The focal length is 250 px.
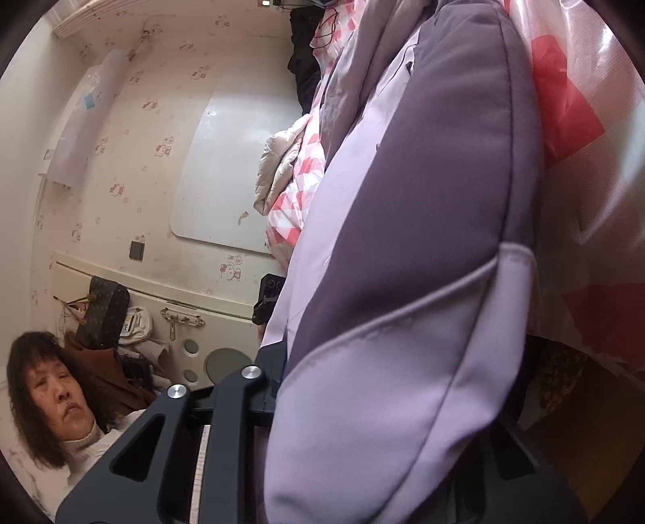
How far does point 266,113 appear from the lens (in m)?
1.034

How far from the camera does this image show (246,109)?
101.5cm

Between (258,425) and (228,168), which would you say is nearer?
(258,425)

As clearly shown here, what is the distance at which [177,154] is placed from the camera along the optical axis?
3.013 feet

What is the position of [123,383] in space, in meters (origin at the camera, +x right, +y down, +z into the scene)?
(-0.628, 0.383, 0.535)

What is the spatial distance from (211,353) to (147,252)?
1.615 ft

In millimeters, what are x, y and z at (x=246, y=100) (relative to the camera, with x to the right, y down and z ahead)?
(-370, -813, 1017)

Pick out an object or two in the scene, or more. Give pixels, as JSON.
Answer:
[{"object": "person", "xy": [53, 395]}]

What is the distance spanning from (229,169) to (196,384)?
2.973 feet

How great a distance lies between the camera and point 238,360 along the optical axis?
2.844 ft

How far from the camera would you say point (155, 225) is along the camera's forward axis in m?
0.869

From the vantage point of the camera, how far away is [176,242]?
2.899 ft

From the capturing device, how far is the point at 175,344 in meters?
0.811

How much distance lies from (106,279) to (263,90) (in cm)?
117.8

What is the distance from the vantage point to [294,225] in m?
0.575

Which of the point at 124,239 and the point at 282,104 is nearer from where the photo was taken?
the point at 124,239

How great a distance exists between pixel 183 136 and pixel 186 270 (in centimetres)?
63.9
